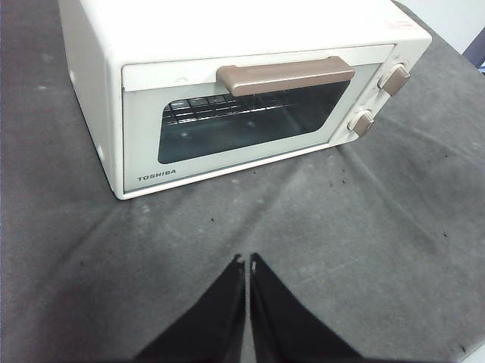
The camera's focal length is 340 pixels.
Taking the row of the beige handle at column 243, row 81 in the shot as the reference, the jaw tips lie below it.
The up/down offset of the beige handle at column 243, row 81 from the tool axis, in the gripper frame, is 0.05m up.
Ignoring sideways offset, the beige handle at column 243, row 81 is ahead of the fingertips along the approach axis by 0.17m.
